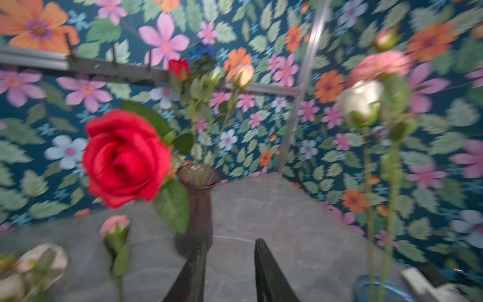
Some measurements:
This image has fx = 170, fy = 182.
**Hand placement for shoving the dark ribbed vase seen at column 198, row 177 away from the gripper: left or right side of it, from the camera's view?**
right

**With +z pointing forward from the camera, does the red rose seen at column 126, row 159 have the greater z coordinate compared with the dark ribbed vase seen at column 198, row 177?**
no

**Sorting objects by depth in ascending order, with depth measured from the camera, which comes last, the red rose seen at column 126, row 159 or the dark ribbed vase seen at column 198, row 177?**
the dark ribbed vase

